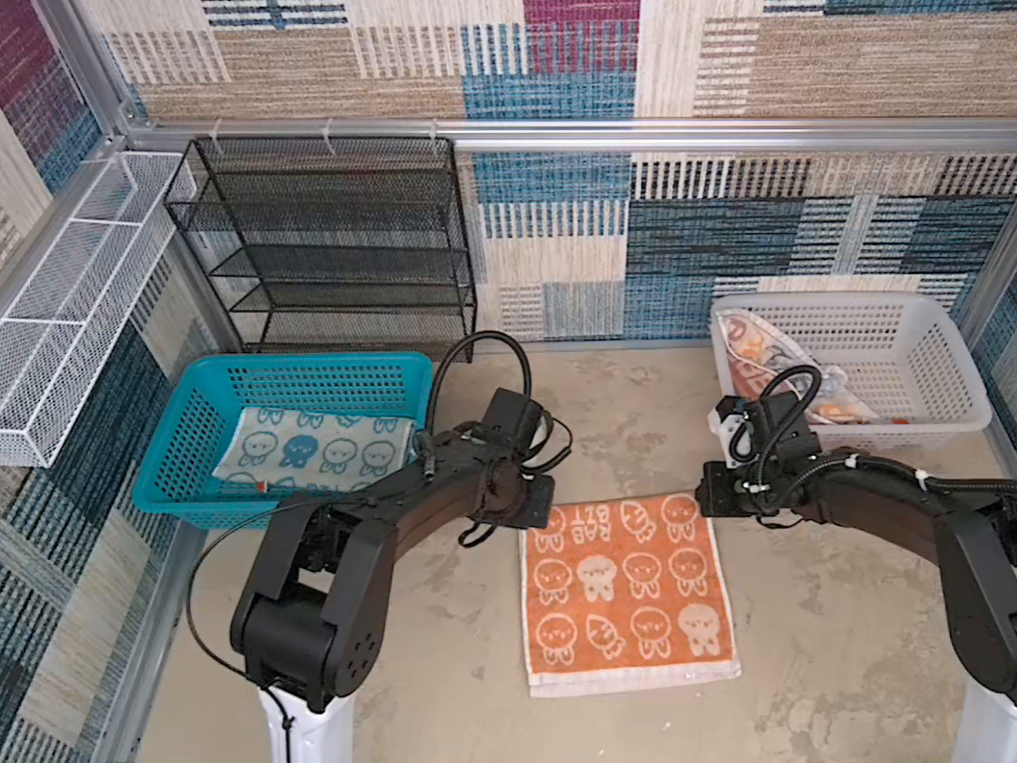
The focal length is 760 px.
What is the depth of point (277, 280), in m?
1.154
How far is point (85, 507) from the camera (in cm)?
88.0
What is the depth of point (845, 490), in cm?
69.3
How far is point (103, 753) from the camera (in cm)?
89.6
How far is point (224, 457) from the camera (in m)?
1.073
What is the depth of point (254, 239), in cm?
110.6
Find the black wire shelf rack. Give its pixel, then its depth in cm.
(308, 244), 111.5 cm
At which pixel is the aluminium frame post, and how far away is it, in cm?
(981, 317), 120.3 cm
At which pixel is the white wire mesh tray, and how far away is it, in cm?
(89, 277), 83.0 cm
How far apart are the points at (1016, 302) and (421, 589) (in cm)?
95.4
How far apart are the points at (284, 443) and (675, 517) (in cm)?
56.6
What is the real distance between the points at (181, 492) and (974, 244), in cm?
118.2
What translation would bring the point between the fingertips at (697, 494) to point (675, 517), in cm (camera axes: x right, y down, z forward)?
-2.9, 3.0, 0.0
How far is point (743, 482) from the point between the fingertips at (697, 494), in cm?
13.7
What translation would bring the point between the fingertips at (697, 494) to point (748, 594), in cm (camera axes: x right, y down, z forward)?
5.5, 11.9, -5.5
